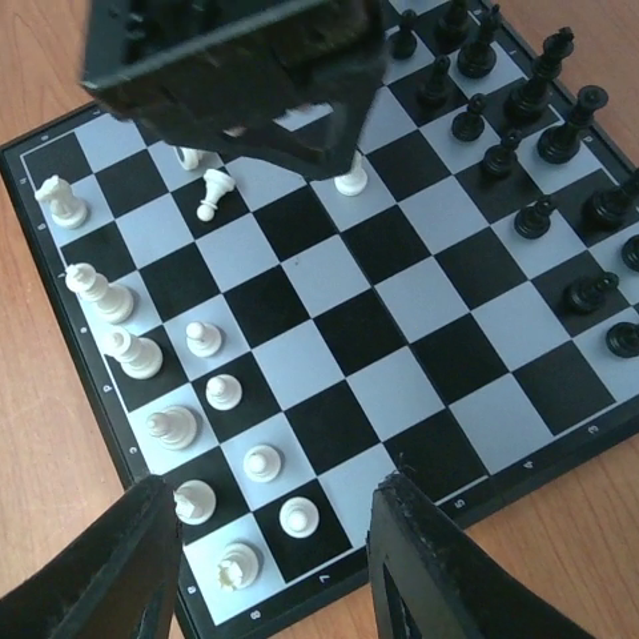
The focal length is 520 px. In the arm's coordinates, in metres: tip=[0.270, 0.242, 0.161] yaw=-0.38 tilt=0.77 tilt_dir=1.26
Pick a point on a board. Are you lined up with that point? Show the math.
Board: at (397, 329)
Spot straight below the gripper: (295, 498)
Offset right in the picture ≈ 0.046 m
Offset up in the picture ≈ 0.073 m
Picture right, in the arm's axes = (cos(yaw), sin(yaw)) = (cos(-0.38), sin(-0.38)) = (0.929, -0.371)
Picture up, in the arm's axes = (-sin(yaw), cos(yaw)) = (0.371, 0.929)
Move = offset right * picture right + offset up * picture up = 0.046 * (0.929, -0.371) + 0.073 * (0.371, 0.929) = (0.070, 0.051) m
Goal = tip + move = (0.270, 0.242) + (0.070, 0.051) = (0.340, 0.293) m
Length of the move = sqrt(0.070^2 + 0.051^2) = 0.087 m
Lined up (within 0.02 m)? 0.087 >= 0.02, so no
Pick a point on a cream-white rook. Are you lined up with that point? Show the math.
Cream-white rook: at (111, 300)
Spot straight below the gripper: (295, 498)
Offset right in the picture ≈ -0.084 m
Offset up in the picture ≈ 0.085 m
Picture right, in the arm's axes = (cos(yaw), sin(yaw)) = (cos(-0.38), sin(-0.38)) = (0.929, -0.371)
Picture up, in the arm's axes = (-sin(yaw), cos(yaw)) = (0.371, 0.929)
Move = offset right * picture right + offset up * picture up = -0.084 * (0.929, -0.371) + 0.085 * (0.371, 0.929) = (-0.047, 0.110) m
Goal = tip + move = (0.270, 0.242) + (-0.047, 0.110) = (0.223, 0.352) m
Length of the move = sqrt((-0.047)^2 + 0.110^2) = 0.120 m
Lined up (within 0.02 m)? 0.120 >= 0.02, so no
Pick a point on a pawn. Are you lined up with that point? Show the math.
Pawn: at (629, 340)
Spot straight below the gripper: (295, 498)
Offset right in the picture ≈ 0.141 m
Offset up in the picture ≈ 0.064 m
Picture right, in the arm's axes = (cos(yaw), sin(yaw)) = (cos(-0.38), sin(-0.38)) = (0.929, -0.371)
Picture up, in the arm's axes = (-sin(yaw), cos(yaw)) = (0.371, 0.929)
Move = offset right * picture right + offset up * picture up = 0.141 * (0.929, -0.371) + 0.064 * (0.371, 0.929) = (0.155, 0.007) m
Goal = tip + move = (0.270, 0.242) + (0.155, 0.007) = (0.425, 0.249) m
Length of the move = sqrt(0.155^2 + 0.007^2) = 0.155 m
Lined up (within 0.02 m)? 0.155 >= 0.02, so no
